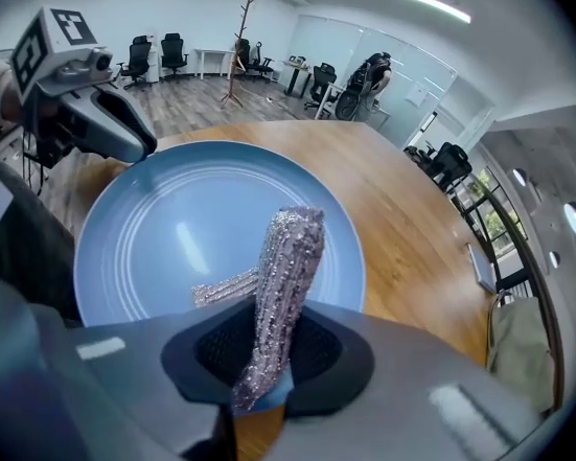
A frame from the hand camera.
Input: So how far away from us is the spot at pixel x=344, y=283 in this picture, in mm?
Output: 138 millimeters
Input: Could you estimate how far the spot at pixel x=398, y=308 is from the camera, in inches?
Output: 7 inches
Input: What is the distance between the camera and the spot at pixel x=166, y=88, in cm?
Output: 183 centimeters
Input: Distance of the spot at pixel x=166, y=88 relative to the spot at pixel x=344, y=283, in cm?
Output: 403 centimeters
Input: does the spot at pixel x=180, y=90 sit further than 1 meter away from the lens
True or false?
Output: true
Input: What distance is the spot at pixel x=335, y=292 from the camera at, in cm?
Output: 14 centimeters
